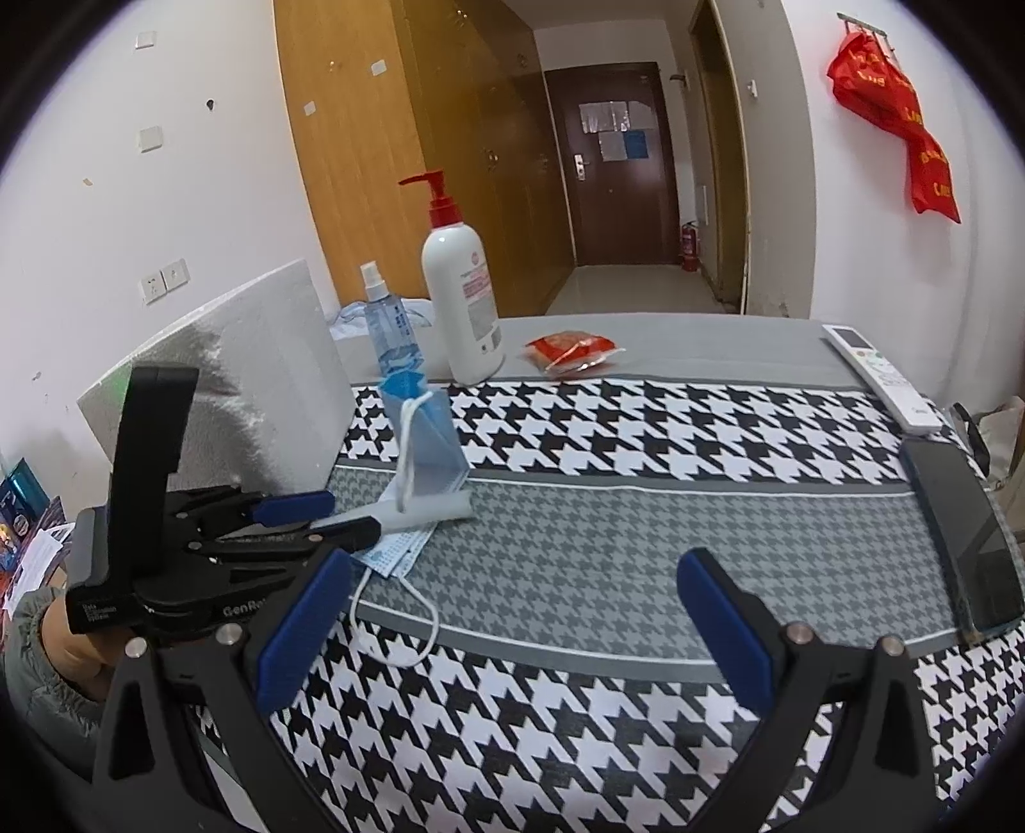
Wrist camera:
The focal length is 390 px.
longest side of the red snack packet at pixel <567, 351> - 7 cm.
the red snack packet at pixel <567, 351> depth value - 33 cm.
